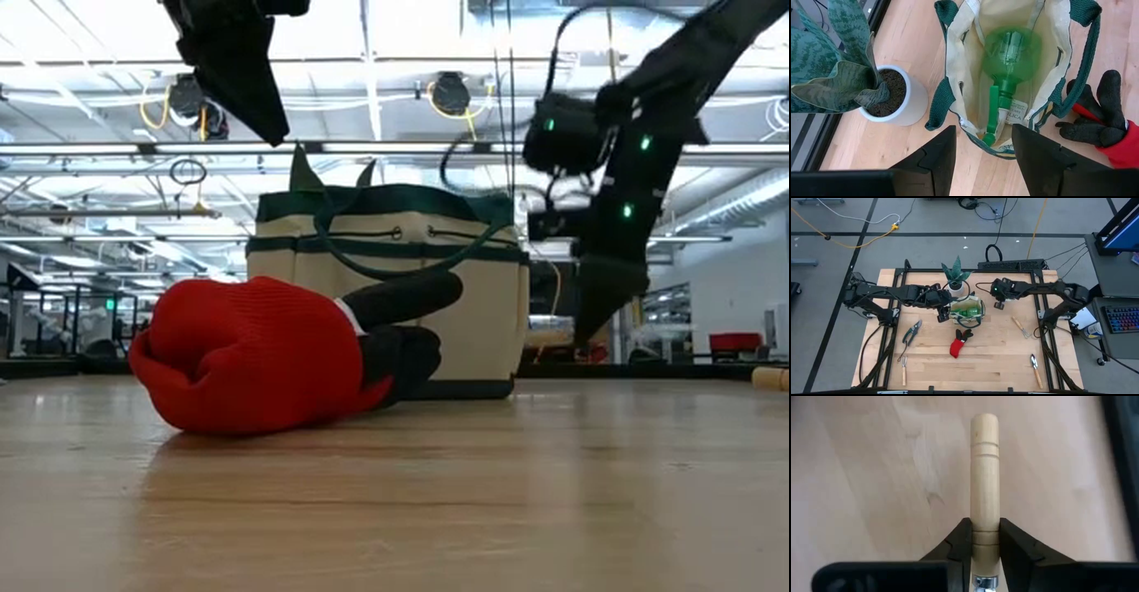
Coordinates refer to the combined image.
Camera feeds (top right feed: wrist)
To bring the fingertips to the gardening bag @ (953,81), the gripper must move 2.4 cm left, 0.9 cm up and 8.4 cm forward.
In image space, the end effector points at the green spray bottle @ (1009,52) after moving up.
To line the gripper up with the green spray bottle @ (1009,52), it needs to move 5.1 cm right.
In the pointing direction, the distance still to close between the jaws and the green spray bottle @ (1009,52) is 16.4 cm.
